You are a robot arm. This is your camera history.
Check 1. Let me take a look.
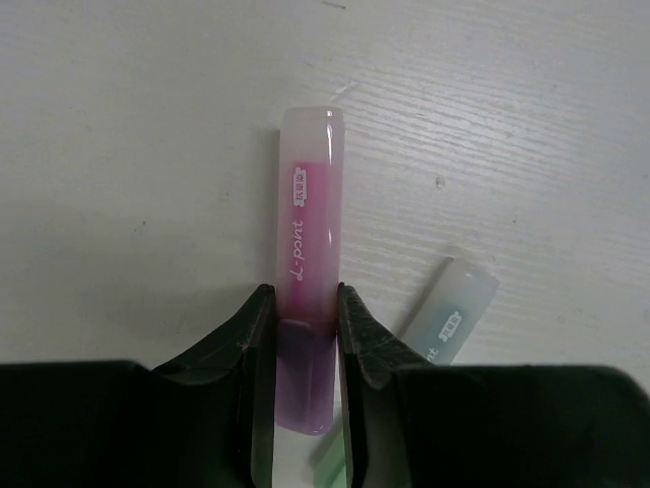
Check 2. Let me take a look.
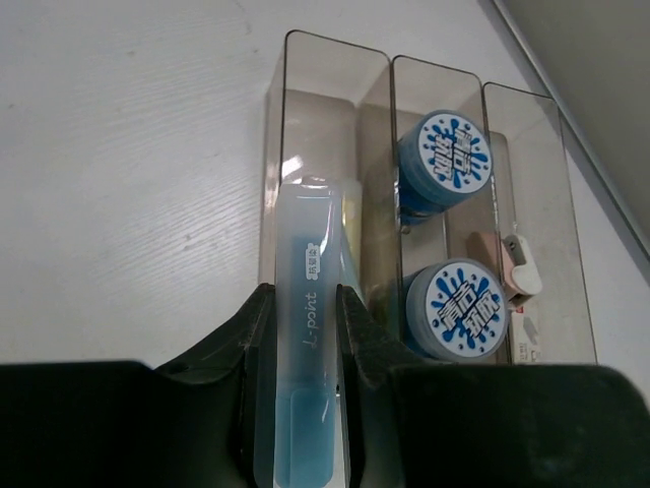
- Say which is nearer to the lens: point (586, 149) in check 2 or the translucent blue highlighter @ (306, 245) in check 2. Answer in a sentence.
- Of the translucent blue highlighter @ (306, 245) in check 2 and point (586, 149) in check 2, the one nearer the lens is the translucent blue highlighter @ (306, 245) in check 2.
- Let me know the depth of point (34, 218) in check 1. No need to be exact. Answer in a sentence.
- The range from the camera to point (34, 218) in check 1 is 16 centimeters.
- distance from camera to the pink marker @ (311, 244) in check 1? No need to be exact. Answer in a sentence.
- The camera sees the pink marker @ (311, 244) in check 1 at a depth of 13 centimeters.
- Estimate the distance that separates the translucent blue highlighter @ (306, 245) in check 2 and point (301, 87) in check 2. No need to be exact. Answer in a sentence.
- Between the translucent blue highlighter @ (306, 245) in check 2 and point (301, 87) in check 2, the distance is 22 centimeters.
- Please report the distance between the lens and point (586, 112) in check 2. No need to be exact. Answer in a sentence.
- The distance between the lens and point (586, 112) in check 2 is 45 centimeters.
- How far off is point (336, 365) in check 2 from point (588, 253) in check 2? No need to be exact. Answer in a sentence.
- Measured point to point, point (588, 253) in check 2 and point (336, 365) in check 2 are 35 centimeters apart.
